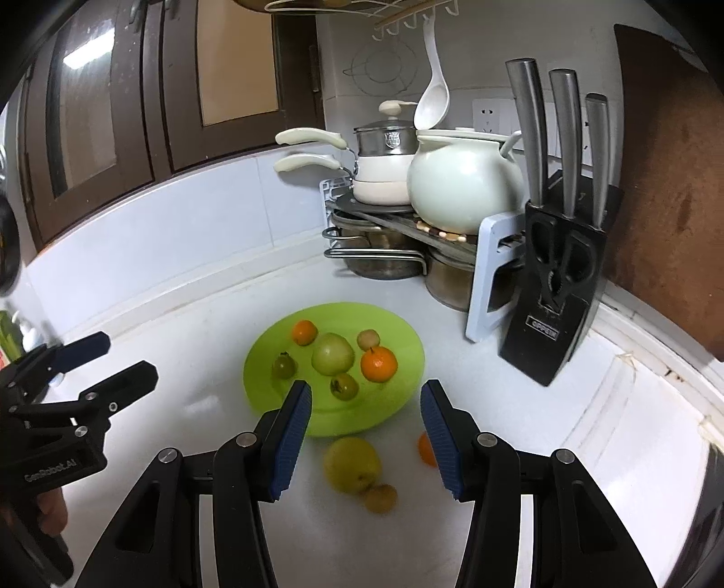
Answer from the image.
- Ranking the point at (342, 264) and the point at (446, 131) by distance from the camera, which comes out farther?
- The point at (342, 264)
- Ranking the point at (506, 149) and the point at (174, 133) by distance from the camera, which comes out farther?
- The point at (174, 133)
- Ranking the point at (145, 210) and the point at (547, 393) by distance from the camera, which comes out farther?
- The point at (145, 210)
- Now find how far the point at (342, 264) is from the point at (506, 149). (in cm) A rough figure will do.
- Roughly 40 cm
